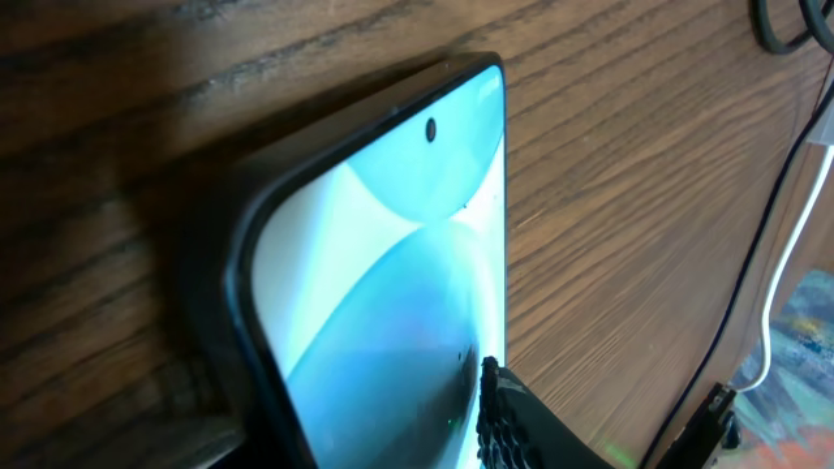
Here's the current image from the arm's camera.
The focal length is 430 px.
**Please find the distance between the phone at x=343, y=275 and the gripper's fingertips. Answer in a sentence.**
The phone at x=343, y=275 is located 0.045 meters from the end effector's fingertips.

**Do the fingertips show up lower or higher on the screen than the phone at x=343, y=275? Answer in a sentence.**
The fingertips are lower in the photo.

